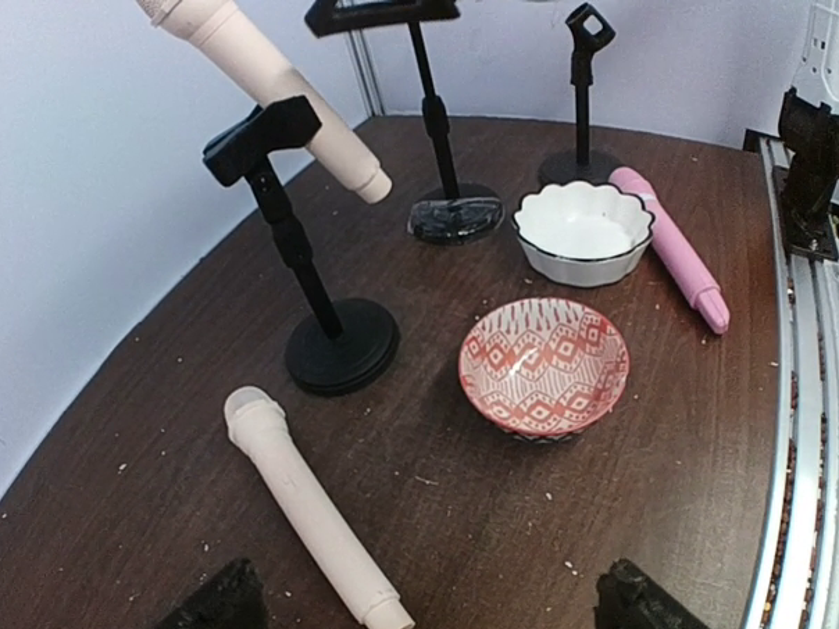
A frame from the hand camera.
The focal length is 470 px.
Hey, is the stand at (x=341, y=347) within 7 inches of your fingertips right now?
no
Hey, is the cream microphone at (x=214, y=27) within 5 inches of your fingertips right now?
no
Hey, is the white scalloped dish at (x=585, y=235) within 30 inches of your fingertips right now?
yes
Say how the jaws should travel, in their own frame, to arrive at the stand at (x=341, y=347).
3.1 inches left / 3.3 inches down / 12.2 inches forward
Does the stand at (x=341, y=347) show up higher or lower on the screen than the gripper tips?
higher
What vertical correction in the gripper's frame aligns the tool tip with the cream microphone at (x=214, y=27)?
6.6 inches up
